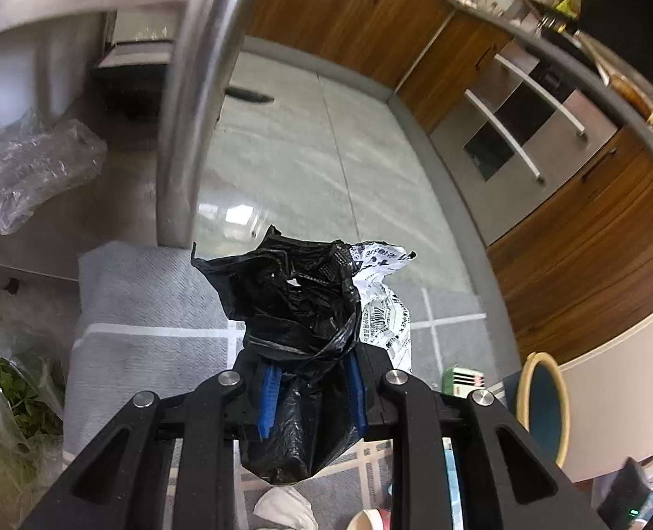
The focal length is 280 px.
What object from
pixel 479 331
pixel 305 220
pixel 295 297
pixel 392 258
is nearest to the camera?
pixel 295 297

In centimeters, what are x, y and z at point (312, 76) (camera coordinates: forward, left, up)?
(119.5, 6.0, 94.9)

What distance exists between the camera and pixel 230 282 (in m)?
0.10

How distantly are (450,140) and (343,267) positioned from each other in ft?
3.72

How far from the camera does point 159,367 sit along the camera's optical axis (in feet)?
0.59

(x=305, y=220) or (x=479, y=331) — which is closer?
(x=479, y=331)

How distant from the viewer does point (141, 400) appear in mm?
61

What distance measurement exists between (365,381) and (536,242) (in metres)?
0.82

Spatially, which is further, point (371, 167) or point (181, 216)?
point (371, 167)

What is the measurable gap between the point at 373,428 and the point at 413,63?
5.459 feet

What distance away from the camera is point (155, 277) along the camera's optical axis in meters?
0.21

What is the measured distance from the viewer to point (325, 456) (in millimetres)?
100

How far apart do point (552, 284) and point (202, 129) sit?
82.9 centimetres

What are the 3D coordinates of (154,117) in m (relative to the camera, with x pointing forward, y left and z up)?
(0.453, 0.360, 0.311)

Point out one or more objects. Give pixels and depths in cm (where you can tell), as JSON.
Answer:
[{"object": "steel oven", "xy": [523, 140], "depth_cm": 68.0}, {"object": "clear plastic bag", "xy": [36, 164]}]

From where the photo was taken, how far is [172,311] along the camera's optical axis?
209 millimetres

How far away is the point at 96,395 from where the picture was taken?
0.467 feet

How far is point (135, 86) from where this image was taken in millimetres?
382
